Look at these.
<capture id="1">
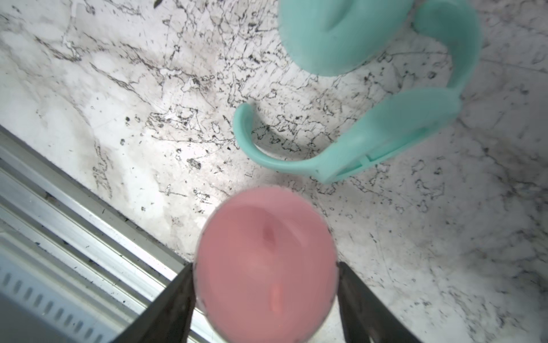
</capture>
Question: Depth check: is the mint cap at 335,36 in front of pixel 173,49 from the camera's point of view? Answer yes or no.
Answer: Yes

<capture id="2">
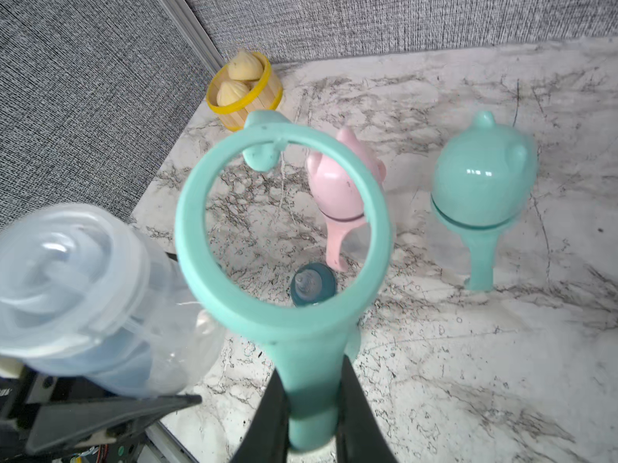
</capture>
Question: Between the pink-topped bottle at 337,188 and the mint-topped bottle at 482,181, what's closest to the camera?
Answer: mint-topped bottle

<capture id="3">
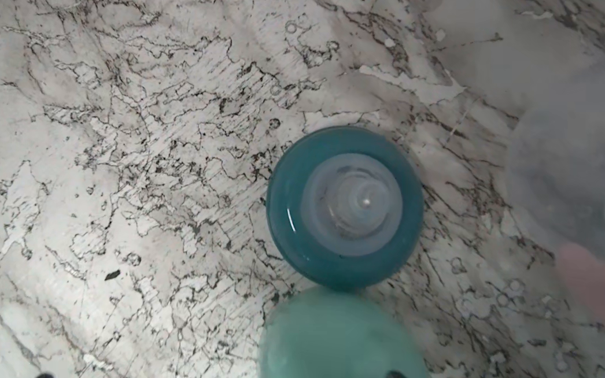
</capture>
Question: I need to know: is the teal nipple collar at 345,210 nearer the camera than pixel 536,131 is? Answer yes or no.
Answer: Yes

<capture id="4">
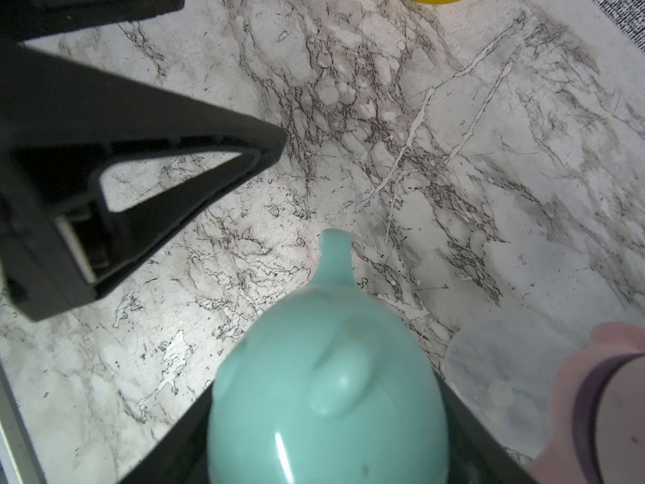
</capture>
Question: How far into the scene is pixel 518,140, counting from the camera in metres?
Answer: 0.278

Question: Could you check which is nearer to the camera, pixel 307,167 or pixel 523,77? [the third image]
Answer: pixel 307,167

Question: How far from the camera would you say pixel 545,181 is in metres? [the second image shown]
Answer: 0.322

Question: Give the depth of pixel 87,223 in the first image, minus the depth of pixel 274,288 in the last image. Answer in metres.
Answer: -0.085

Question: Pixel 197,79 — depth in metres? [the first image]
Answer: 0.132

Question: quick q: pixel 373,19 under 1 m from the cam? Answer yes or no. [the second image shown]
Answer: Yes

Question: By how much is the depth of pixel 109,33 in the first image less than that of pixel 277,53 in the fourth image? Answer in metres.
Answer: 0.159

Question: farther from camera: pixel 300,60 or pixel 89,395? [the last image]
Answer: pixel 300,60

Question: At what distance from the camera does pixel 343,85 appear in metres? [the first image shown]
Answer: 0.127

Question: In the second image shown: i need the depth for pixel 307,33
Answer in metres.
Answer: 0.564

